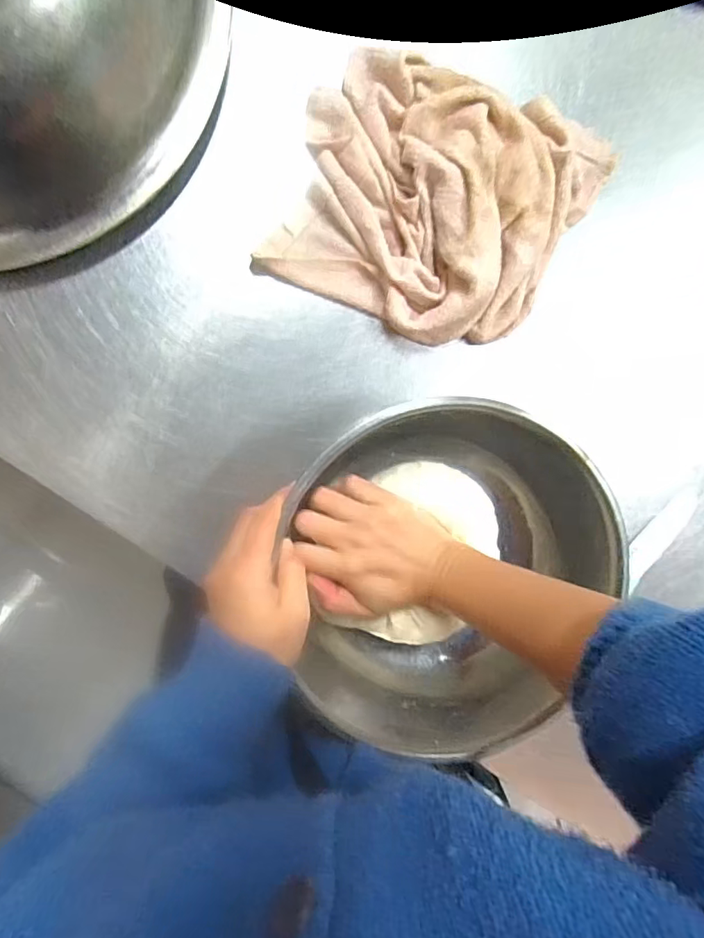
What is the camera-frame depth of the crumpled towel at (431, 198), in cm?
40.2
